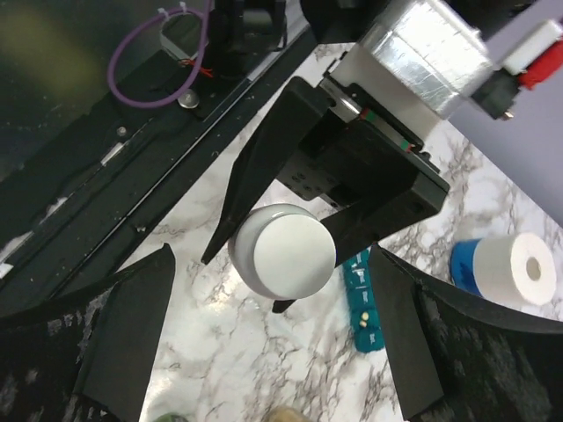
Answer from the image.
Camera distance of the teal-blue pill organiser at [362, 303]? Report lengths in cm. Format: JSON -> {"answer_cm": 48.7}
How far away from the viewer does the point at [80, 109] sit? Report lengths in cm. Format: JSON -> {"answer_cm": 43.2}
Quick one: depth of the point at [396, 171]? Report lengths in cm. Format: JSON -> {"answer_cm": 18.0}
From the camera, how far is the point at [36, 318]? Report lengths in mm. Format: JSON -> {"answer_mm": 79}
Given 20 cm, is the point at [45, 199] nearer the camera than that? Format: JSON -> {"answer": false}
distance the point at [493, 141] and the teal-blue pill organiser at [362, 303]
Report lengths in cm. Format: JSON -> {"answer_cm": 46.9}
